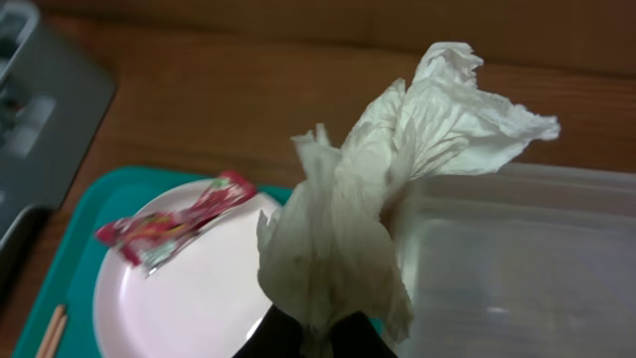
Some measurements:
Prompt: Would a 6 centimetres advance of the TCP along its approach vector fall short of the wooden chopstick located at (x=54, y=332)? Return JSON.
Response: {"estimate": true}

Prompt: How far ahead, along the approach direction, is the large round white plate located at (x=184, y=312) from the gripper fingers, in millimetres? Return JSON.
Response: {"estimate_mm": 136}

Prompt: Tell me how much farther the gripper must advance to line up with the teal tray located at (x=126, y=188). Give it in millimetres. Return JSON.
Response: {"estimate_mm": 226}

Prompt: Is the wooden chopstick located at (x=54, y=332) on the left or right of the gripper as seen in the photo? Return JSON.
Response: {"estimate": "left"}

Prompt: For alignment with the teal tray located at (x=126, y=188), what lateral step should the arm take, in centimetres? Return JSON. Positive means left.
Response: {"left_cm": 19.8}

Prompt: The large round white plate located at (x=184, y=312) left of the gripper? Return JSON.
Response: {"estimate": true}

